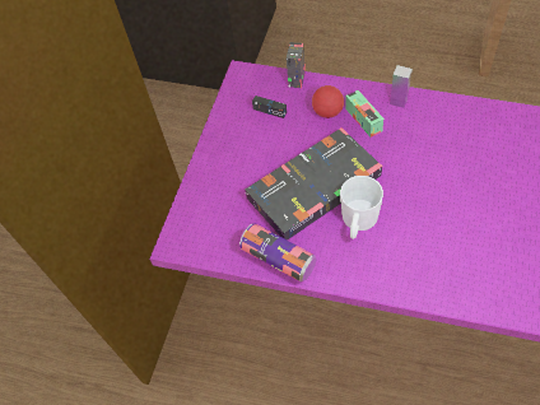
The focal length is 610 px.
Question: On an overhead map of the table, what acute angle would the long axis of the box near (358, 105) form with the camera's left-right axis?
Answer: around 61°

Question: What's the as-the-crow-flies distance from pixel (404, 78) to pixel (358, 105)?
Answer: around 4.1 in

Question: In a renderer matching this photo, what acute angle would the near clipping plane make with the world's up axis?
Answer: around 56°

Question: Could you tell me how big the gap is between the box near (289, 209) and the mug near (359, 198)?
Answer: around 0.3 in

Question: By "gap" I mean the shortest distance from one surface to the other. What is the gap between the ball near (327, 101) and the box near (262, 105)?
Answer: around 2.1 in

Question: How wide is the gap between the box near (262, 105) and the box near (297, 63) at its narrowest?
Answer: around 2.7 in

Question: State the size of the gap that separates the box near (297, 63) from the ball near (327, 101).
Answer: around 2.2 in

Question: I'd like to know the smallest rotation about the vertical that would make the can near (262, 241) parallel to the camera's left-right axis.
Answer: around 34°

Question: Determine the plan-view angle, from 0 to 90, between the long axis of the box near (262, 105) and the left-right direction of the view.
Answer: around 24°

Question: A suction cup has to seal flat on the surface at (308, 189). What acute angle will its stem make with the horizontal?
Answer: around 90°

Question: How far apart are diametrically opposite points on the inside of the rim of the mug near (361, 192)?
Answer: around 2.9 in

